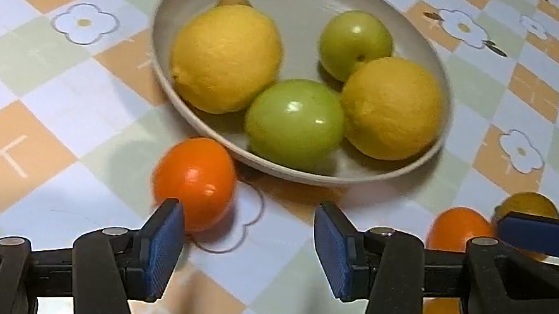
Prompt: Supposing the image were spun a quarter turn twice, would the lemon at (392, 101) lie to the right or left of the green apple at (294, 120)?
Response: left

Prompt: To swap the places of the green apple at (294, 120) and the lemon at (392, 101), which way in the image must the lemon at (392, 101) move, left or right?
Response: left

